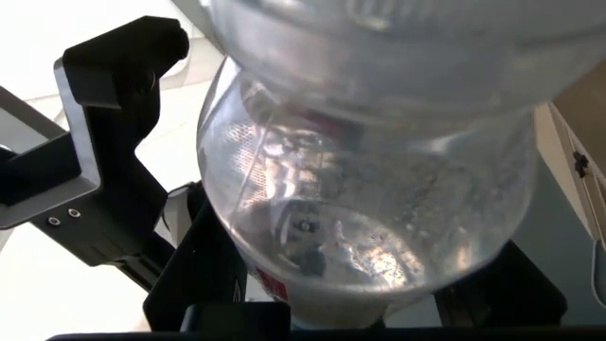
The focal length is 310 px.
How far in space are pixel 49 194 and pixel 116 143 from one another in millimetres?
64

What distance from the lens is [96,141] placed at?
17.8cm

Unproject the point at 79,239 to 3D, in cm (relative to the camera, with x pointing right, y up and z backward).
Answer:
(-17.0, -5.4, -23.3)

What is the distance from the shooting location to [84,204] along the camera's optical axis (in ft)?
0.686

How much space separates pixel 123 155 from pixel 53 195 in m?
0.054

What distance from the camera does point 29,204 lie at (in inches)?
8.28

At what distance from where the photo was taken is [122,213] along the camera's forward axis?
0.740 feet

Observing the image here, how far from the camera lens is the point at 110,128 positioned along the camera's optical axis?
18.2 centimetres

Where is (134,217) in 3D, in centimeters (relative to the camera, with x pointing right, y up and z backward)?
(-12.7, -3.7, -23.4)

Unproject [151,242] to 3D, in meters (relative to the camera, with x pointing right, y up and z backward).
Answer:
(-0.130, -0.063, -0.265)

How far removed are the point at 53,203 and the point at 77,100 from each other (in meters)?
0.100

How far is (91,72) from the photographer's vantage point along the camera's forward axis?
139 millimetres

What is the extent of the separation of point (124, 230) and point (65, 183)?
5.4 centimetres

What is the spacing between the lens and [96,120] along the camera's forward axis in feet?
0.564

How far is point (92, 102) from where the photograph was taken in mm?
148

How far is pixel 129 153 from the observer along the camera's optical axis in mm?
207
